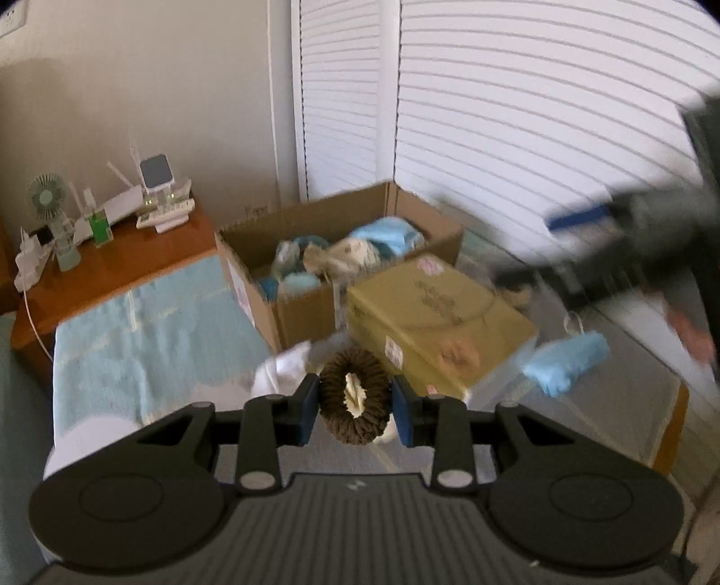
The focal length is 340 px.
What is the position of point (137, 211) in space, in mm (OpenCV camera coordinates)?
(-508, -212, 641)

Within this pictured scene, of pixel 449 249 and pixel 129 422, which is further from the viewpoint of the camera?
pixel 449 249

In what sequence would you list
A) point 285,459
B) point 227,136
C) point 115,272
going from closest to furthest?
point 285,459, point 115,272, point 227,136

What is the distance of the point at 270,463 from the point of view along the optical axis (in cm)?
6.5

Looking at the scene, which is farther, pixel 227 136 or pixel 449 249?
pixel 227 136

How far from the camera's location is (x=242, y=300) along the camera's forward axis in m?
0.31

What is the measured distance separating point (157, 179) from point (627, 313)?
0.82 metres

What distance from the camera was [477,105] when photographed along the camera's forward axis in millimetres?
370

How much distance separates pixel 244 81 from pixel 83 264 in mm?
614

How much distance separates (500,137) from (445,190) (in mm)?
135

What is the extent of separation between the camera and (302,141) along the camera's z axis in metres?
0.86

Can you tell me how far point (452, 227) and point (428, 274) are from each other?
9.8cm

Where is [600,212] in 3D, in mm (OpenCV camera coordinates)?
(175, -65, 188)

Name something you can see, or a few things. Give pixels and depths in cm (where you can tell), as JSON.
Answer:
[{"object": "blue face mask", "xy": [567, 362], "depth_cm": 23.6}, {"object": "open cardboard box", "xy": [293, 311], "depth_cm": 25.5}, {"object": "brown scrunchie", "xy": [354, 396]}, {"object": "white cloth", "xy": [281, 371], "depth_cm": 22.9}, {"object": "gold tissue box", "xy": [432, 320], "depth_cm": 23.6}]

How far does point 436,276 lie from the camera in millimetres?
275

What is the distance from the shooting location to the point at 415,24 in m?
0.37

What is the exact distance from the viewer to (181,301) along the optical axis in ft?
1.12

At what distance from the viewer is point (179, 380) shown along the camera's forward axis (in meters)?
0.26
